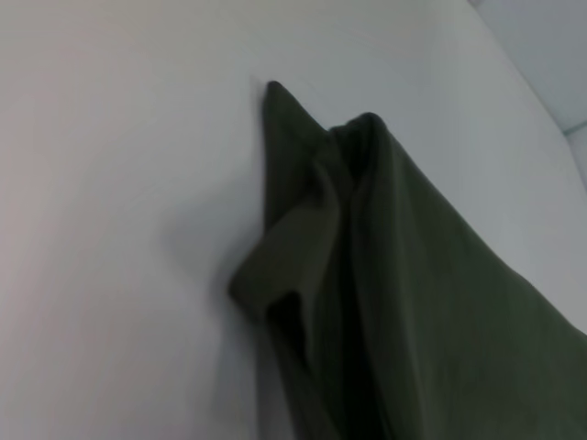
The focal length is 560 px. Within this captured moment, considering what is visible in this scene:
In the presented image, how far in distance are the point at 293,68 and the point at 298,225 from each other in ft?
0.428

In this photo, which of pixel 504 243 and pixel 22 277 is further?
pixel 504 243

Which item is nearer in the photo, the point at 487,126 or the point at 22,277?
the point at 22,277

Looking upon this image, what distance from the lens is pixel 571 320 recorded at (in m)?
0.557

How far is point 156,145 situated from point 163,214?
3.1 centimetres

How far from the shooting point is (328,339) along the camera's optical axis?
0.240 meters

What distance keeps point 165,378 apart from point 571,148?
3.472 ft

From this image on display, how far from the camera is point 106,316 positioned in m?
0.172

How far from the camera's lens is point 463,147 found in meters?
0.529

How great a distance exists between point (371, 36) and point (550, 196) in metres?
0.389

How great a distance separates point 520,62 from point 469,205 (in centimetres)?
58.1

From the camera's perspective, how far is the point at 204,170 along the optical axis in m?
0.236

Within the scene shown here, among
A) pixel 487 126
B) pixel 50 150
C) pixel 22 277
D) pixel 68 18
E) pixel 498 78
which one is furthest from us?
pixel 498 78

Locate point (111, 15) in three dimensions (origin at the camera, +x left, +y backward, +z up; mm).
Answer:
(73, -233, 86)

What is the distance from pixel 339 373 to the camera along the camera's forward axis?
0.776ft

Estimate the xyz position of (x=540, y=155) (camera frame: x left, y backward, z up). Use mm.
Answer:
(-356, -793, 96)

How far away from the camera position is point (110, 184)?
19.4 centimetres

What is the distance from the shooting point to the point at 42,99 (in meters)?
0.188

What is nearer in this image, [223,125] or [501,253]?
[223,125]

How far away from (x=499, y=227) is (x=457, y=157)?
0.075 meters

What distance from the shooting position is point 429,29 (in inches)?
24.48

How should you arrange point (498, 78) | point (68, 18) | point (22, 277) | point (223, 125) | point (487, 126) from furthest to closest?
point (498, 78)
point (487, 126)
point (223, 125)
point (68, 18)
point (22, 277)

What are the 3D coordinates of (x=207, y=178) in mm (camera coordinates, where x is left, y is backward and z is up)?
(33, -235, 19)
